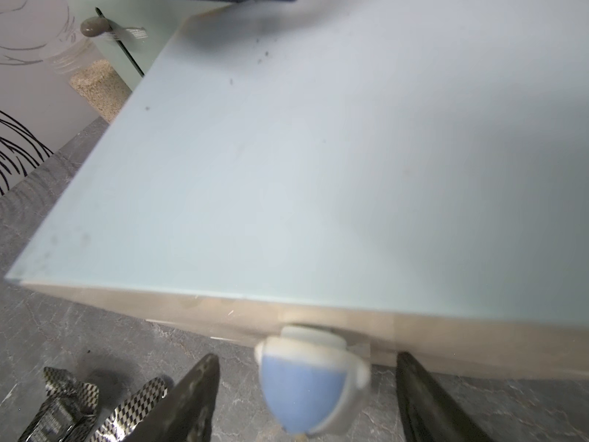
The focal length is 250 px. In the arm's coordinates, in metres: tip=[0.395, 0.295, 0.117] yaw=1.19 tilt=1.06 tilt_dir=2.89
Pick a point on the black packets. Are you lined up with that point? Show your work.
Black packets: at (65, 405)
Where the gripper would land if lowered vertically: (309, 361)
Offset right in the image ~ -0.219 m
Offset up in the image ~ -0.019 m
Image right, in the arm's axes = (cos(yaw), sin(yaw)) = (cos(1.19), sin(1.19)) = (0.372, 0.928)
Image up, in the arm's axes = (-sin(yaw), cos(yaw)) = (-0.928, 0.372)
Move = offset right * image right + offset up * image up = -0.219 * (0.372, 0.928) + (-0.019) * (-0.928, 0.372) = (-0.064, -0.210) m
Target = tip + move = (0.395, 0.295) + (-0.064, -0.210) = (0.331, 0.085) m
Length of the move = sqrt((-0.064)**2 + (-0.210)**2) = 0.220 m
Lined up (within 0.02 m)? 0.220 >= 0.02, so no
